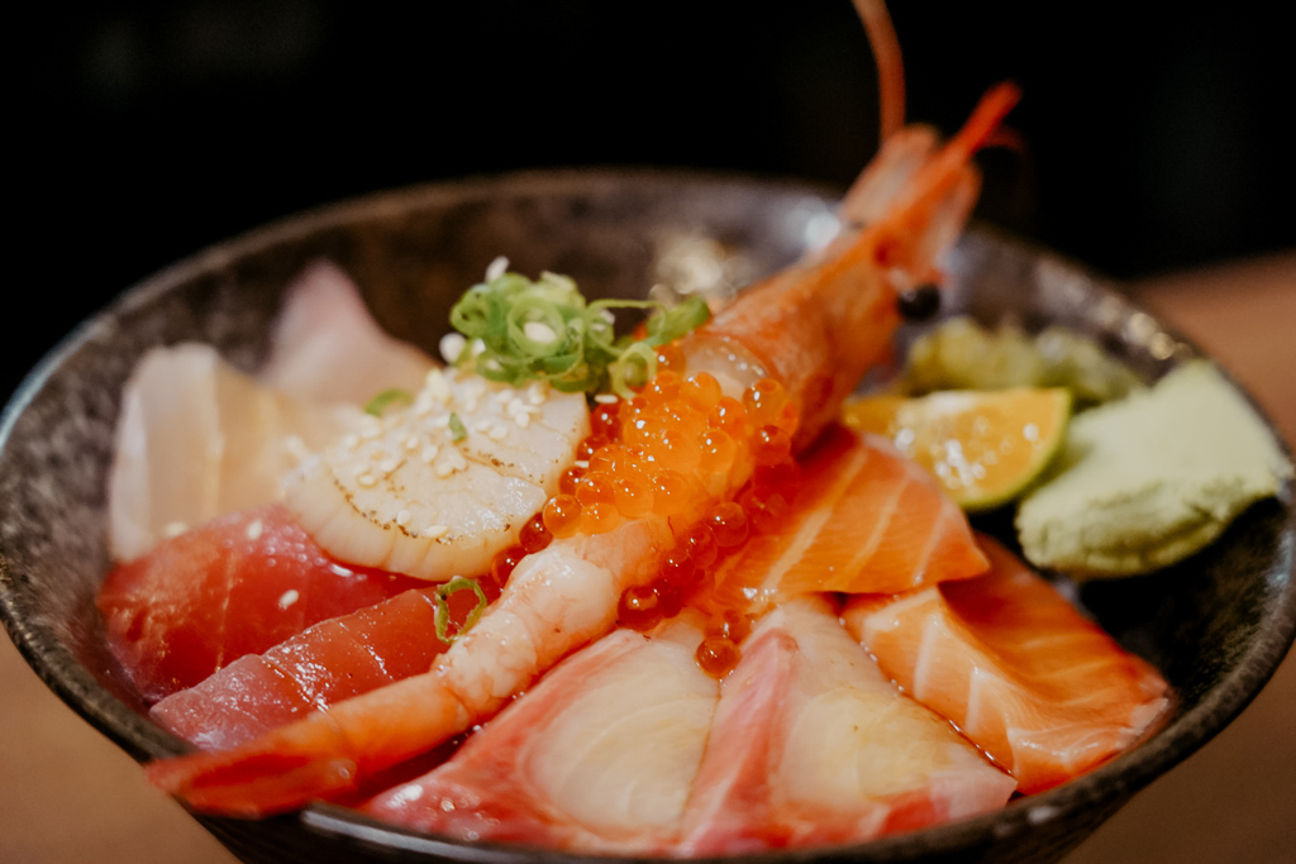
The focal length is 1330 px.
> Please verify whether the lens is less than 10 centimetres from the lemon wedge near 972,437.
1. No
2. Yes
1. No
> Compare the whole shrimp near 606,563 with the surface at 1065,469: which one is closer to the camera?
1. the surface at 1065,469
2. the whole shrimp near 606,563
2. the whole shrimp near 606,563
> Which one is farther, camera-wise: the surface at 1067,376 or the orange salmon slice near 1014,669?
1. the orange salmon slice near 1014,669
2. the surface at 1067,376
2. the surface at 1067,376
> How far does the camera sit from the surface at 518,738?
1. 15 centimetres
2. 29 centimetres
1. 15 centimetres
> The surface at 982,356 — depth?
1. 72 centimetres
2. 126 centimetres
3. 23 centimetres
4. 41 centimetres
3. 23 centimetres
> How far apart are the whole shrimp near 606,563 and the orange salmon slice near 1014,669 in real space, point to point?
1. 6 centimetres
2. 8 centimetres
1. 6 centimetres
